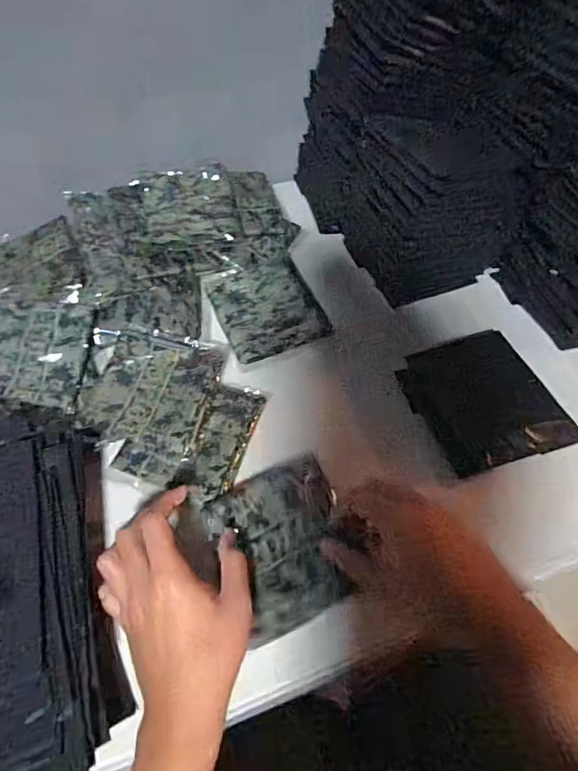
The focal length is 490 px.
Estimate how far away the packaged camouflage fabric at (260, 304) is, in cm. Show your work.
Endpoints: (219, 324), (311, 290)
Real span ≈ 12.0 cm
Span in the image = √((311 − 219)² + (324 − 290)²) = 98 px
Distance from the camera = focal length × real span / span in the image = 490 × 12.0 / 98 = 60.0 cm
